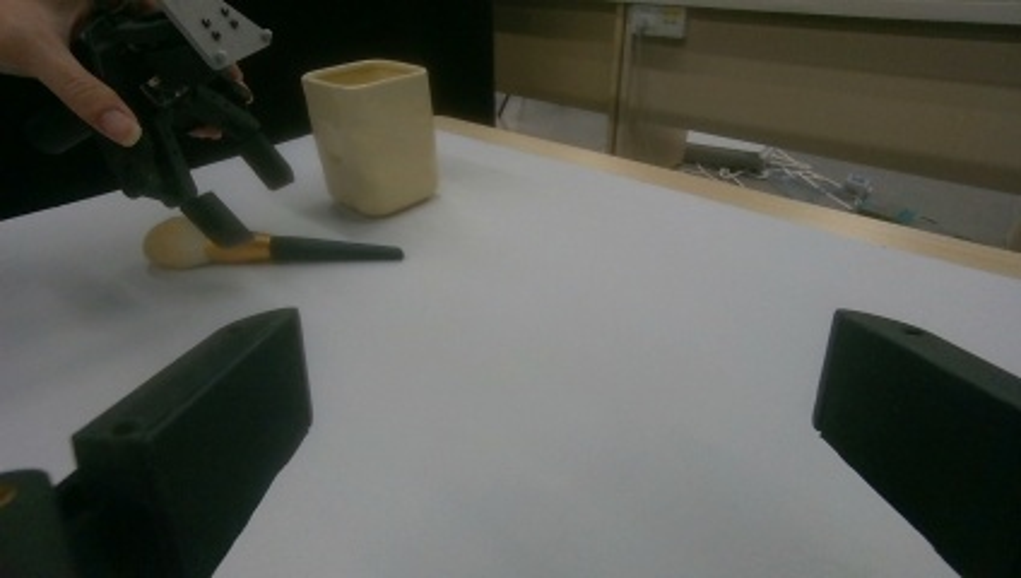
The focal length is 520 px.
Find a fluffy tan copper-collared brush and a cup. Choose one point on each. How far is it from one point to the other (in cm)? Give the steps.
Fluffy tan copper-collared brush: pixel (179, 246), depth ≈ 36.4 cm
Cup: pixel (367, 97), depth ≈ 38.1 cm
Gap across the image ≈ 16.9 cm
Depth gap = 38.1 - 36.4 = 1.7 cm
Distance = √(gap across the image² + depth gap²) = √(16.9² + 1.7²) = 17.0 cm
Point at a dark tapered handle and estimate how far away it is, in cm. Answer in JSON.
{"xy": [292, 249], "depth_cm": 37.5}
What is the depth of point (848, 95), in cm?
133.1
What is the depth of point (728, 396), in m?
0.268
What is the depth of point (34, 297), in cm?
34.8
